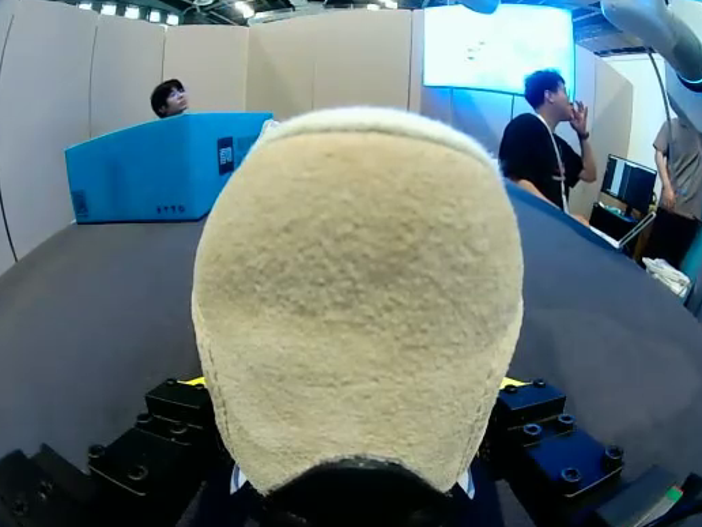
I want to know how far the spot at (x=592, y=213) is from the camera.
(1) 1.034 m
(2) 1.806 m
2
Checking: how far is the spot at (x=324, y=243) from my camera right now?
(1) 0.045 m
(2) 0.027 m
1
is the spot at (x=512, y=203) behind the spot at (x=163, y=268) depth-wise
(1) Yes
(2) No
1
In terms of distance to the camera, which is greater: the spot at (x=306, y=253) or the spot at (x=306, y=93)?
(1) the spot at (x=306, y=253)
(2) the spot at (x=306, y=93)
2
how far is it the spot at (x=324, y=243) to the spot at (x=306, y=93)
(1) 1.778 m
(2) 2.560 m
2
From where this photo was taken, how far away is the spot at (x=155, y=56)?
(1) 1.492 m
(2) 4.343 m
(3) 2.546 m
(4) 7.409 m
1
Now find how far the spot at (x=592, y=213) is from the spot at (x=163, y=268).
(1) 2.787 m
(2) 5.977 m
1
